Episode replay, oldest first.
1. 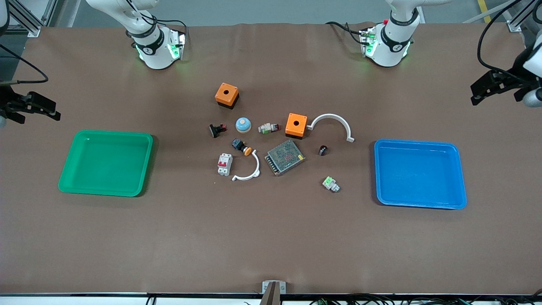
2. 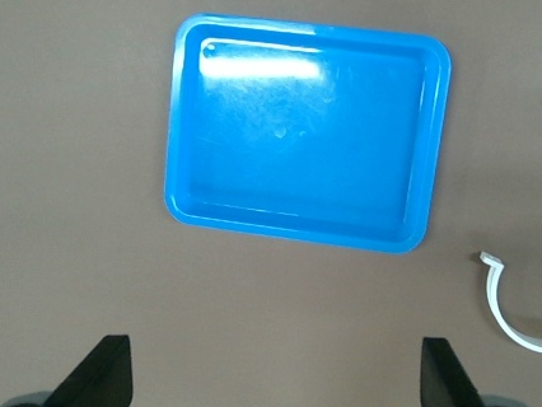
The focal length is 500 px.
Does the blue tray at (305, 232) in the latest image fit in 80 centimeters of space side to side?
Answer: Yes.
